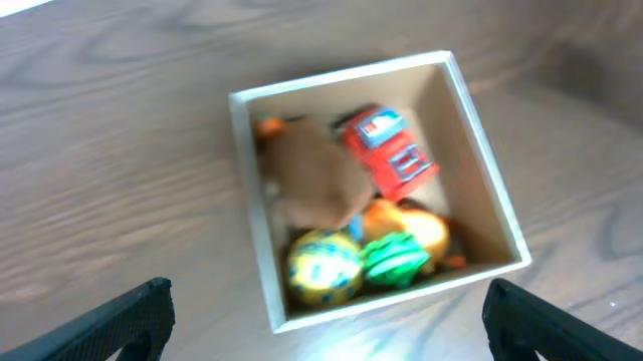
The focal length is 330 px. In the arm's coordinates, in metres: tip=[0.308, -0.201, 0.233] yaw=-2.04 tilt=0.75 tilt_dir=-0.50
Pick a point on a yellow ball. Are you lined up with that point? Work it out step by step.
Yellow ball: pixel (324, 266)
Spot straight below the gripper: (316, 286)
Offset right in the picture ≈ 0.006 m
Offset up in the picture ≈ 0.015 m
Picture right, in the arm's axes = (cos(yaw), sin(yaw)) = (cos(-2.04), sin(-2.04)) = (-0.452, -0.892)
Picture up, in the arm's axes = (-sin(yaw), cos(yaw)) = (0.892, -0.452)
Move = offset right × picture right + offset up × picture up = 0.006 × (-0.452, -0.892) + 0.015 × (0.892, -0.452) = (0.011, -0.012) m
Target = tip + move = (0.308, -0.201) + (0.011, -0.012) = (0.319, -0.213) m
Length of the move = √(0.011² + (-0.012)²) = 0.016 m
Lined up (within 0.02 m)? 0.016 < 0.02, so yes
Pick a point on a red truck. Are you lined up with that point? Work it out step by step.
Red truck: pixel (391, 150)
Spot straight below the gripper: (316, 286)
Offset right in the picture ≈ 0.066 m
Offset up in the picture ≈ 0.116 m
Picture right, in the arm's axes = (cos(yaw), sin(yaw)) = (cos(-2.04), sin(-2.04)) = (-0.452, -0.892)
Picture up, in the arm's axes = (-sin(yaw), cos(yaw)) = (0.892, -0.452)
Move = offset right × picture right + offset up × picture up = 0.066 × (-0.452, -0.892) + 0.116 × (0.892, -0.452) = (0.074, -0.111) m
Target = tip + move = (0.308, -0.201) + (0.074, -0.111) = (0.382, -0.312) m
Length of the move = √(0.074² + (-0.111)²) = 0.133 m
Lined up (within 0.02 m)? 0.133 ≥ 0.02, so no
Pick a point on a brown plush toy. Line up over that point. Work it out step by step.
Brown plush toy: pixel (316, 175)
Spot straight below the gripper: (316, 286)
Offset right in the picture ≈ 0.000 m
Offset up in the picture ≈ 0.085 m
Picture right, in the arm's axes = (cos(yaw), sin(yaw)) = (cos(-2.04), sin(-2.04)) = (-0.452, -0.892)
Picture up, in the arm's axes = (-sin(yaw), cos(yaw)) = (0.892, -0.452)
Move = offset right × picture right + offset up × picture up = 0.000 × (-0.452, -0.892) + 0.085 × (0.892, -0.452) = (0.076, -0.038) m
Target = tip + move = (0.308, -0.201) + (0.076, -0.038) = (0.384, -0.239) m
Length of the move = √(0.076² + (-0.038)²) = 0.085 m
Lined up to begin with (within 0.02 m)? 0.085 ≥ 0.02, so no
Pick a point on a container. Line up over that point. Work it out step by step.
Container: pixel (482, 171)
Spot straight below the gripper: (316, 286)
Offset right in the picture ≈ 0.130 m
Offset up in the picture ≈ 0.088 m
Picture right, in the arm's axes = (cos(yaw), sin(yaw)) = (cos(-2.04), sin(-2.04)) = (-0.452, -0.892)
Picture up, in the arm's axes = (-sin(yaw), cos(yaw)) = (0.892, -0.452)
Move = offset right × picture right + offset up × picture up = 0.130 × (-0.452, -0.892) + 0.088 × (0.892, -0.452) = (0.020, -0.156) m
Target = tip + move = (0.308, -0.201) + (0.020, -0.156) = (0.328, -0.357) m
Length of the move = √(0.020² + (-0.156)²) = 0.157 m
Lined up to begin with (within 0.02 m)? 0.157 ≥ 0.02, so no
